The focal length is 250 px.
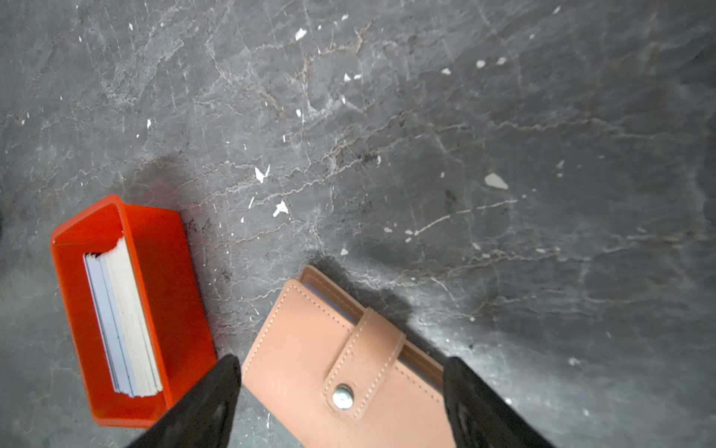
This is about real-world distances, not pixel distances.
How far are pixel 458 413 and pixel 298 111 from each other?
0.146 metres

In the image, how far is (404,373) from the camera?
0.364 ft

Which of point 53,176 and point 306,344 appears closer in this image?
point 306,344

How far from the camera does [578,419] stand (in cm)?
10.3

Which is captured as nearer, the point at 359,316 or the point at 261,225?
the point at 359,316

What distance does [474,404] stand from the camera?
0.072 meters

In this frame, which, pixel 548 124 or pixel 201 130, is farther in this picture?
pixel 201 130

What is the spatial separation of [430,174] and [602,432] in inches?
4.67

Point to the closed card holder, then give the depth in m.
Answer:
(302, 349), 0.126 m

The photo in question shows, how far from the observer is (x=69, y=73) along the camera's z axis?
0.228 meters

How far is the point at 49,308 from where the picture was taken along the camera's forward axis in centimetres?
28.5

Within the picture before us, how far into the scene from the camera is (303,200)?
144 mm

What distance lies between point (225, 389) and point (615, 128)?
162 millimetres

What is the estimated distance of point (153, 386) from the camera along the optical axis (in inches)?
5.70

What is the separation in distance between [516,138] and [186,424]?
0.143 m

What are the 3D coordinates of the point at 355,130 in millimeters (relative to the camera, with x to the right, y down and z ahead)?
(6, -45, 129)

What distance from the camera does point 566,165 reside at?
0.098 metres

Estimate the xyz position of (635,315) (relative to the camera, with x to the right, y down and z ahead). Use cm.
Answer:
(10.9, 3.2, 9.4)
